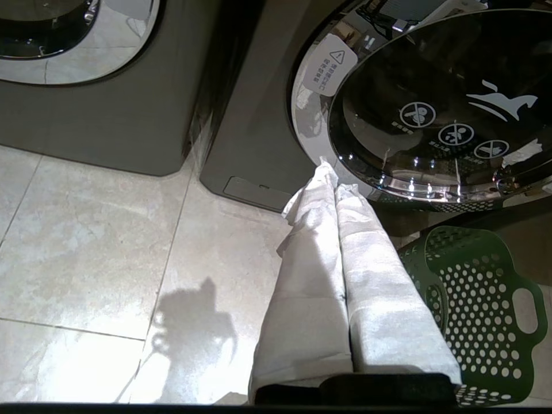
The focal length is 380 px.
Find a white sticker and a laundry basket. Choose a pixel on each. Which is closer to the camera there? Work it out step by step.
White sticker: at (333, 59), depth: about 51.6 cm
Laundry basket: at (458, 263), depth: about 105.8 cm
Depths: 51.6 < 105.8
Closer to the camera: white sticker
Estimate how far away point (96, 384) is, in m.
0.791
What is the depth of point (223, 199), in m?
1.029
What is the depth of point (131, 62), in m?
0.576
